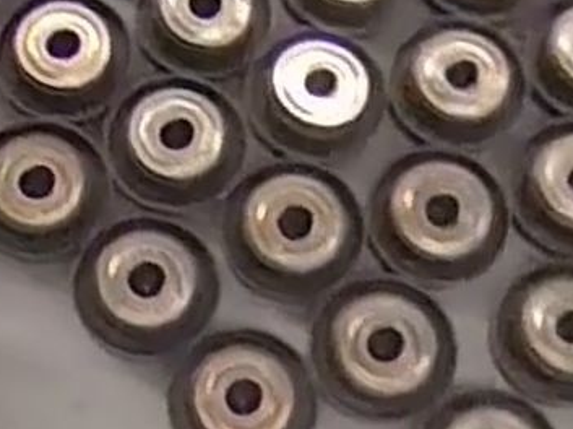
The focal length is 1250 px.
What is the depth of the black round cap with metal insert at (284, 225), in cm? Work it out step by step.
Endpoints: (224, 233), (361, 233)
True size ~ 3.2 cm
Size in pixels = 361 - 224 = 137 px
Distance = focal length * true size / size in pixels = 1250 * 3.2 / 137 = 29.2 cm
